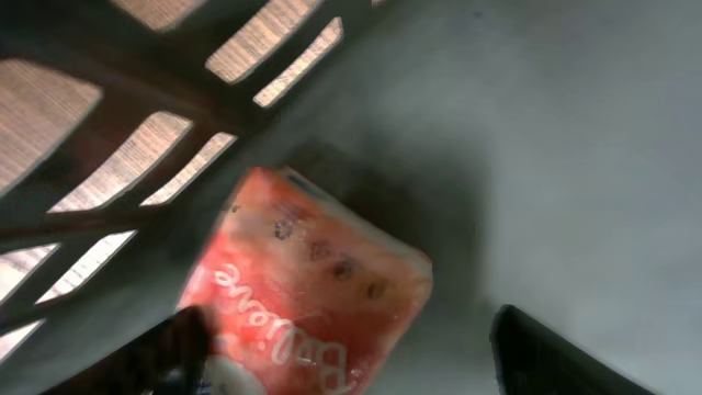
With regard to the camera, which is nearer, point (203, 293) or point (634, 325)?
point (203, 293)

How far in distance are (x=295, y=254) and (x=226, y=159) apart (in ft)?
0.148

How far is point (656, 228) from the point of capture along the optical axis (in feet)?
0.401

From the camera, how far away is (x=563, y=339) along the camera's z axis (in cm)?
7.2

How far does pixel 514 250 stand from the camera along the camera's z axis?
12.2 cm

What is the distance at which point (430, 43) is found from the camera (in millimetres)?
112

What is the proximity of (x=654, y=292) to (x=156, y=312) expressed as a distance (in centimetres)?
17.2

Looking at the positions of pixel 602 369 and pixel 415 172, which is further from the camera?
pixel 415 172

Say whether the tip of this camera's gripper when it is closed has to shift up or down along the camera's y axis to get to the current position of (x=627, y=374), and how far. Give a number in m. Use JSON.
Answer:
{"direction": "down", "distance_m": 0.029}

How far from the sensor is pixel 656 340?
0.126 m

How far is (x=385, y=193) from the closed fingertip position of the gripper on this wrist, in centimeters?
4.3

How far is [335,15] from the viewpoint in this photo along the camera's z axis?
10.4 centimetres

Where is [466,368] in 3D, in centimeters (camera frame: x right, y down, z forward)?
(4.0, 5.9, 12.4)

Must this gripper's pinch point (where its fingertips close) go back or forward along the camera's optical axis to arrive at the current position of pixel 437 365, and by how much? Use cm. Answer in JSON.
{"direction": "forward", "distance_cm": 2.9}

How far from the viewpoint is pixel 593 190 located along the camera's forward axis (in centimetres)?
12.1

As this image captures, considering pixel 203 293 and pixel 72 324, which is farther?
pixel 72 324

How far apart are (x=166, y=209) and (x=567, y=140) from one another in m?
0.133

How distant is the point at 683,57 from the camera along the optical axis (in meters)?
0.114

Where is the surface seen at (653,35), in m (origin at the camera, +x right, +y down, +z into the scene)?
(0.097, -0.052, 0.113)

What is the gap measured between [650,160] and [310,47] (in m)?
0.119

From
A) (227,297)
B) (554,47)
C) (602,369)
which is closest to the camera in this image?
(602,369)

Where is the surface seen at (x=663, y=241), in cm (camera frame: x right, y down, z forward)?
(10.8, 1.5, 12.3)

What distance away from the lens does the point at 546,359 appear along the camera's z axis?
6.9 centimetres

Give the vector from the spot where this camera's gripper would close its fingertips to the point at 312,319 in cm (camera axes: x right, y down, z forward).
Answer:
(-0.8, -0.5, -1.2)

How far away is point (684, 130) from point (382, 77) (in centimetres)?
10.3

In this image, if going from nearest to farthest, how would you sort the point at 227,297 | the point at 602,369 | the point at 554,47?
the point at 602,369 → the point at 227,297 → the point at 554,47
